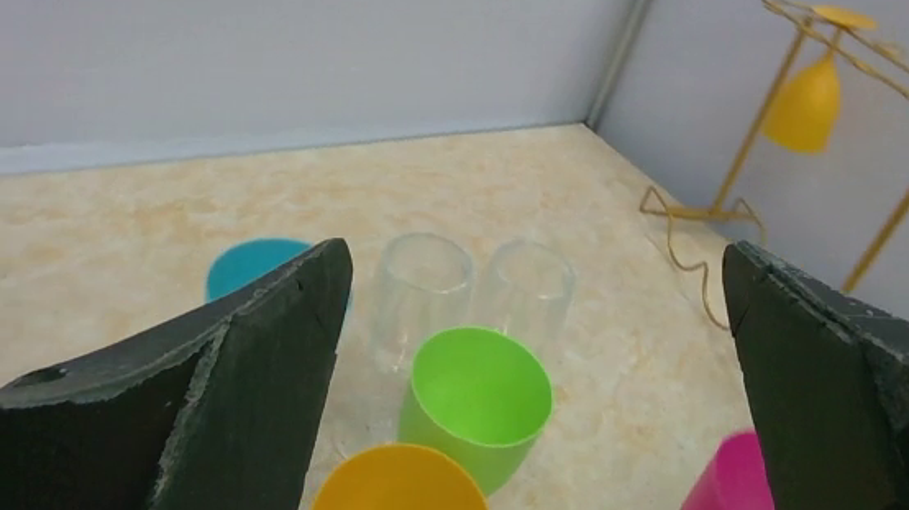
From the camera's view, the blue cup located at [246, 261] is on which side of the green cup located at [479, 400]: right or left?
Left.
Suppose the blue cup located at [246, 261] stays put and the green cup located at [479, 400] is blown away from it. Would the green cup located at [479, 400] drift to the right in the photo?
Yes.
